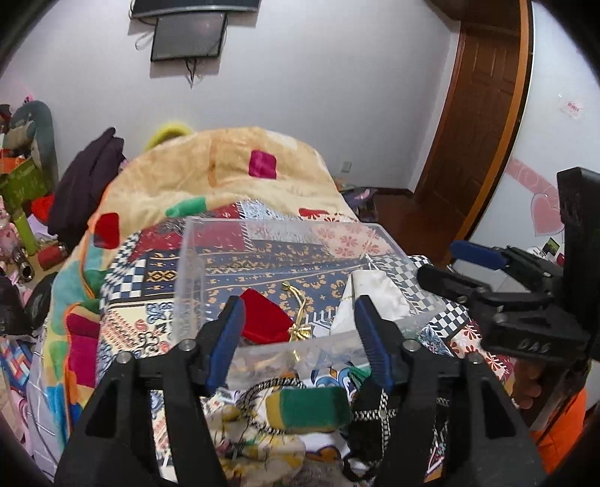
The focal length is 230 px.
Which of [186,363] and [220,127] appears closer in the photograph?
[186,363]

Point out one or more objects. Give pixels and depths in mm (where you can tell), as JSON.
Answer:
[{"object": "clear plastic box", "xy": [195, 262]}, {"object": "white cloth bag", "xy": [372, 292]}, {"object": "red pouch", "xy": [264, 318], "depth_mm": 219}, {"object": "wooden door", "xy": [476, 112], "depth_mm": 1267}, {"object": "folded yellow blanket", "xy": [210, 175], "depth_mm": 568}]

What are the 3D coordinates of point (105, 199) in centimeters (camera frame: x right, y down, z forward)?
(-52.3, -11.3, 44.7)

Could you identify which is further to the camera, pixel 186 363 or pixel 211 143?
pixel 211 143

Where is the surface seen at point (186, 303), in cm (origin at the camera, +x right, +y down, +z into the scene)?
(-9.0, 4.8, 16.1)

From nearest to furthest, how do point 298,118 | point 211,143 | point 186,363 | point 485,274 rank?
1. point 186,363
2. point 211,143
3. point 485,274
4. point 298,118

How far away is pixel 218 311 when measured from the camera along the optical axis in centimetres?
23.4

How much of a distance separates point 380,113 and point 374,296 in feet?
5.80

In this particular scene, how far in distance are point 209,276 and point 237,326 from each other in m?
0.19

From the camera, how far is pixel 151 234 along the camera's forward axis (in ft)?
1.14

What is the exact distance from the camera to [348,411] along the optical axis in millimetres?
140

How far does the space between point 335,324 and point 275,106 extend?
142.1 centimetres

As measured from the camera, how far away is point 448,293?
0.12 m

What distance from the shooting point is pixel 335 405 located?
0.463 feet

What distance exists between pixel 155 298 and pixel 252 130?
0.62 m

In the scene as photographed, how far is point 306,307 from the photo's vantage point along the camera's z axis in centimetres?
26.8

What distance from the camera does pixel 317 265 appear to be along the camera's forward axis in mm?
331

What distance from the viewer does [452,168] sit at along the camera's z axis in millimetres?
1662
